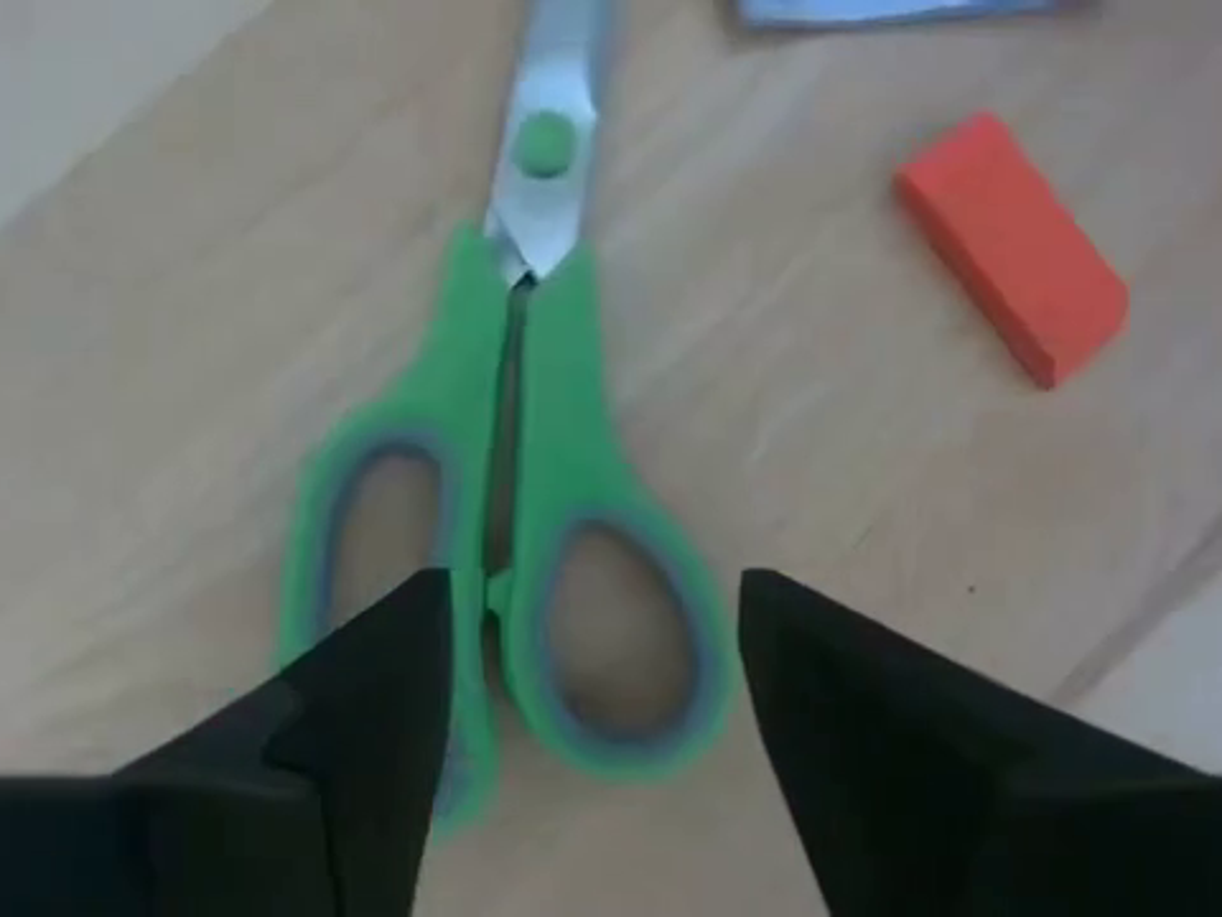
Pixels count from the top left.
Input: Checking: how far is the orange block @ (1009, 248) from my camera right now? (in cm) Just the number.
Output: 14.6
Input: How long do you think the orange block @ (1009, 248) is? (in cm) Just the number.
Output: 4.8
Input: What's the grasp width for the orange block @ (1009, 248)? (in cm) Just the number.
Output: 2.2
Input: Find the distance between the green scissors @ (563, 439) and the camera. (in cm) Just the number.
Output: 13.4
